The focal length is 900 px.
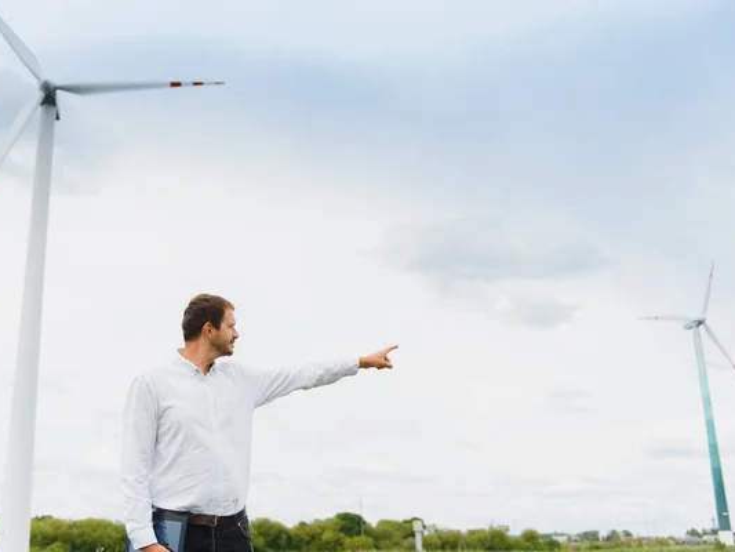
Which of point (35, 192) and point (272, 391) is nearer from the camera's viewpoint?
point (272, 391)

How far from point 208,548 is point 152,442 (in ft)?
2.28

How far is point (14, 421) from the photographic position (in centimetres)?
1672

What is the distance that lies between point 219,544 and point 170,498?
1.27ft

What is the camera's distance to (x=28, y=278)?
17546mm

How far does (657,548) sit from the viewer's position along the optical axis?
28746mm

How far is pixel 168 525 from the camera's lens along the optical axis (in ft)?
16.6

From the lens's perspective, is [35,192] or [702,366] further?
[702,366]

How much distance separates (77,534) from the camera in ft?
81.9

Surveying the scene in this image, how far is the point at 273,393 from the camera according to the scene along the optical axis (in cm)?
591

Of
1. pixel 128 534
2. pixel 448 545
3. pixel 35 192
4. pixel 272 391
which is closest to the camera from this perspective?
pixel 128 534

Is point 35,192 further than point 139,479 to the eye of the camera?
Yes

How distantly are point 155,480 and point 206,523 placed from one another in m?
0.40

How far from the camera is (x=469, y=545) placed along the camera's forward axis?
32.3m

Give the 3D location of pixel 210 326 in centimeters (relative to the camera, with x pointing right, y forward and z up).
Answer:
(-96, 547, -31)

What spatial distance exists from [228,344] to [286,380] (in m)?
0.63

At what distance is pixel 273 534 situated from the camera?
33.3 metres

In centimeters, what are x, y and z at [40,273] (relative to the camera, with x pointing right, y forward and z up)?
(-650, 1769, 4)

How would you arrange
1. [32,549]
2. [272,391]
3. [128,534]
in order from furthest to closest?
[32,549] > [272,391] > [128,534]

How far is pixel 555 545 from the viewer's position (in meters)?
32.1

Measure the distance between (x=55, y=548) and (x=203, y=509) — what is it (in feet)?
70.4

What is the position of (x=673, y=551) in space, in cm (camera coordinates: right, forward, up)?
(963, 2839, -866)

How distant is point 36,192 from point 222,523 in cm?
1494
